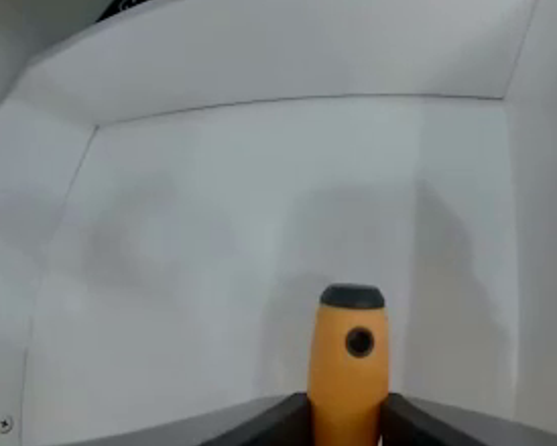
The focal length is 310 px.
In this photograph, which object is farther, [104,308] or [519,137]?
[104,308]

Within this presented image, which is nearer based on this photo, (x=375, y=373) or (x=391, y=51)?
(x=375, y=373)

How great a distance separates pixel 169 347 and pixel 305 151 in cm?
13.2

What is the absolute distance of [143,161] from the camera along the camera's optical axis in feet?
0.720

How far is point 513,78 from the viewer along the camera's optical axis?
4.45 inches

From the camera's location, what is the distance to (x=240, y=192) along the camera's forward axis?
176 mm

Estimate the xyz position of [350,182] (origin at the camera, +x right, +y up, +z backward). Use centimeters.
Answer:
(3.6, 2.1, -15.1)

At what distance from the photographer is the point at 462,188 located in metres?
0.127

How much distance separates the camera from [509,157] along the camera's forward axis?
0.401 ft

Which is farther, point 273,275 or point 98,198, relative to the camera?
point 98,198

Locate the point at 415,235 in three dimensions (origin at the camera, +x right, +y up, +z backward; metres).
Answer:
(0.062, -0.005, -0.130)

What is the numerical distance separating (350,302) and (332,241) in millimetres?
52

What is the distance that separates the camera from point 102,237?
0.216 meters

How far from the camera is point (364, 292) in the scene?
3.85 inches

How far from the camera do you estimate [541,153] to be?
0.088 meters

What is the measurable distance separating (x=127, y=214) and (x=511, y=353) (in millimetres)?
238

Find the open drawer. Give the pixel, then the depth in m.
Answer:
[305, 208], 0.156 m

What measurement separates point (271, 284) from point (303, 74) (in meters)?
0.110

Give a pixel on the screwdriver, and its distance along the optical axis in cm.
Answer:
(344, 422), 8.7 cm
